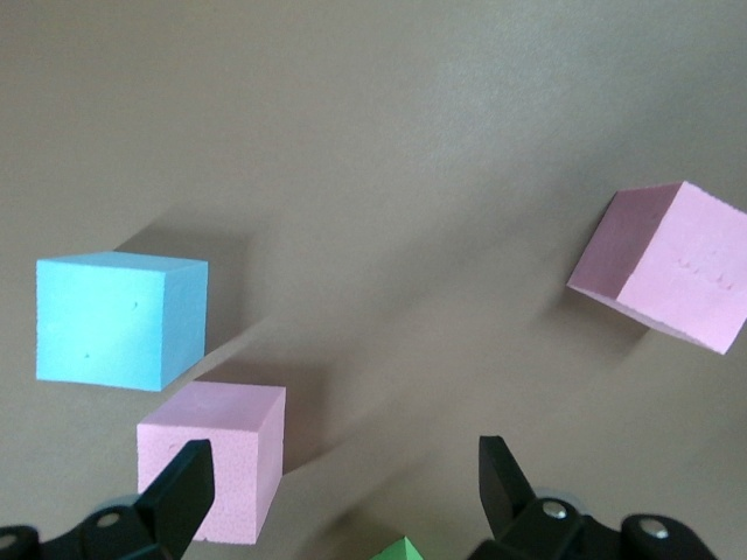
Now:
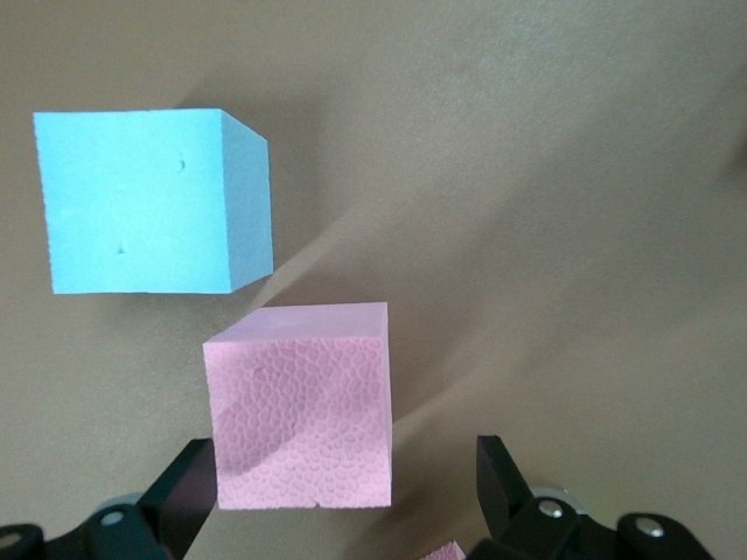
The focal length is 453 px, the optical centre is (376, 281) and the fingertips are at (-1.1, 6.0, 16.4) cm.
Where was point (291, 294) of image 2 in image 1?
[215, 374]
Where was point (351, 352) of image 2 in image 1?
[236, 441]
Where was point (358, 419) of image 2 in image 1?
[237, 484]
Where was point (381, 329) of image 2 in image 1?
[262, 422]
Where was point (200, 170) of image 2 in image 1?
[147, 310]
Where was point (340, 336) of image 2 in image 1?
[230, 428]
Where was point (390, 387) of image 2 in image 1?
[282, 449]
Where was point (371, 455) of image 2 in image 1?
[244, 509]
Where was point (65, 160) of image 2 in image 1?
[55, 292]
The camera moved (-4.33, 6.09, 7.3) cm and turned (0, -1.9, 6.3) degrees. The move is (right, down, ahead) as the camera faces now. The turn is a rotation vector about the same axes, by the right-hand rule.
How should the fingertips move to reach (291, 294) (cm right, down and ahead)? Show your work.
Match in image 1: (215, 374)
Lens distortion: small
Corrected for the turn = (215, 374) rotated by (0, 1.9, -6.3) degrees = (243, 389)
Disparity in y = 389 - 294 = 95 px
Pixels from centre = 389 - 281 = 108 px
Depth = (focal length * move down - pixels from centre * move ahead) / disparity = (453 * 6.09 - 108 * 7.3) / 95 = (2758.77 - 788.4) / 95 = 1970.37 / 95 = 20.7 cm
Right of the camera = (x - centre x) * depth / focal length = (291 - 376) * 20.7 / 453 = -3.9 cm
Down from the camera = (y - centre y) * depth / focal length = (294 - 281) * 20.7 / 453 = 0.6 cm
Offset = (right, down, depth) - fingertips = (-3.9, 0.6, 20.7) - (-1.1, 6.0, 16.4) = (-2.8, -5.4, 4.3) cm
Between the fingers? no
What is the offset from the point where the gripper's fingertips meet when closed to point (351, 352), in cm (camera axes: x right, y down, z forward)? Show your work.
Match in image 1: (236, 441)
Lens distortion: small
Corrected for the turn = (236, 441) rotated by (0, 1.9, -6.3) degrees = (270, 453)
Disparity in y = 453 - 352 = 101 px
Pixels from centre = 453 - 281 = 172 px
Depth = (focal length * move down - pixels from centre * move ahead) / disparity = (453 * 6.09 - 172 * 7.3) / 101 = (2758.77 - 1255.6) / 101 = 1503.17 / 101 = 14.9 cm
Right of the camera = (x - centre x) * depth / focal length = (351 - 376) * 14.9 / 453 = -0.8 cm
Down from the camera = (y - centre y) * depth / focal length = (352 - 281) * 14.9 / 453 = 2.3 cm
Offset = (right, down, depth) - fingertips = (-0.8, 2.3, 14.9) - (-1.1, 6.0, 16.4) = (0.3, -3.7, -1.5) cm
Between the fingers? no
